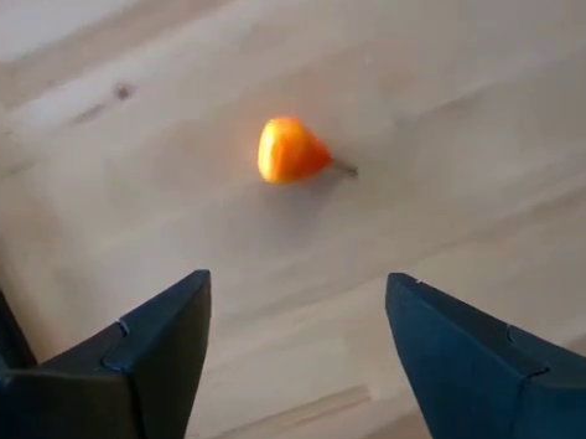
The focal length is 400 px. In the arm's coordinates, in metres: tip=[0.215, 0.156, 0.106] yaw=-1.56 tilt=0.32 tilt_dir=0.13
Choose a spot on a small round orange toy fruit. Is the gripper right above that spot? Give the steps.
Small round orange toy fruit: pixel (296, 156)
Going straight down, the gripper lands at: (289, 256)
Offset right in the picture ≈ 0.003 m
Offset up in the picture ≈ 0.048 m
Picture right, in the arm's axes = (cos(yaw), sin(yaw)) = (cos(-1.56), sin(-1.56)) = (0.011, -1.000)
Picture up, in the arm's axes = (-sin(yaw), cos(yaw)) = (1.000, 0.011)
Move = offset right × picture right + offset up × picture up = 0.003 × (0.011, -1.000) + 0.048 × (1.000, 0.011) = (0.048, -0.002) m
Goal = tip + move = (0.215, 0.156) + (0.048, -0.002) = (0.263, 0.154) m
Length of the move = √(0.048² + (-0.002)²) = 0.048 m
Lined up (within 0.02 m)? 0.048 ≥ 0.02, so no
